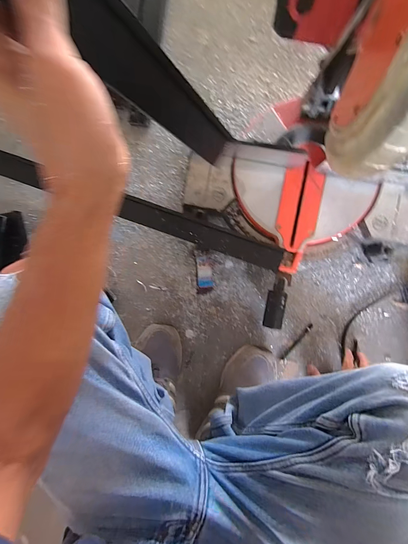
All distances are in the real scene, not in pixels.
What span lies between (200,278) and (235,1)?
580 millimetres

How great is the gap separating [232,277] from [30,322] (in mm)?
432

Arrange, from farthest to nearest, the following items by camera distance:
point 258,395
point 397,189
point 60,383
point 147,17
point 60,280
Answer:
point 147,17
point 397,189
point 258,395
point 60,383
point 60,280

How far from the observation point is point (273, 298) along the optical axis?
53.0 cm

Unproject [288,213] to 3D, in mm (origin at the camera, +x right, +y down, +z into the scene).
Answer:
(159, -109, 508)

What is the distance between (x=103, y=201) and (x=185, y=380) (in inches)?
19.75

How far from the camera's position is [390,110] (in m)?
0.222

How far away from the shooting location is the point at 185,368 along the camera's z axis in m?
0.596

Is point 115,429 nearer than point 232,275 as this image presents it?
Yes

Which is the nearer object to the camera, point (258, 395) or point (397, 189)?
point (258, 395)

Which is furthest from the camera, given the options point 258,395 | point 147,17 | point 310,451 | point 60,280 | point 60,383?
point 147,17

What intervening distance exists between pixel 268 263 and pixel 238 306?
133 mm

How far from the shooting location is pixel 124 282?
0.600 meters

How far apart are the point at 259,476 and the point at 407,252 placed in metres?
0.519

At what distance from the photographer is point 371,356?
1.881 ft

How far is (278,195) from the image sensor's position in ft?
1.665

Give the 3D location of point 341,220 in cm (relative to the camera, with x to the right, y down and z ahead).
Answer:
(25.5, -9.5, 50.4)

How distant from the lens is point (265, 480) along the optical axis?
317 millimetres

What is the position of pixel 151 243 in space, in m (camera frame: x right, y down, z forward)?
(-0.115, -0.062, 0.594)

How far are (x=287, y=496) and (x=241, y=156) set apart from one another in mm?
508

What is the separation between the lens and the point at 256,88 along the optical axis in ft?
1.869

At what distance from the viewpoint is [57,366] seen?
0.706ft
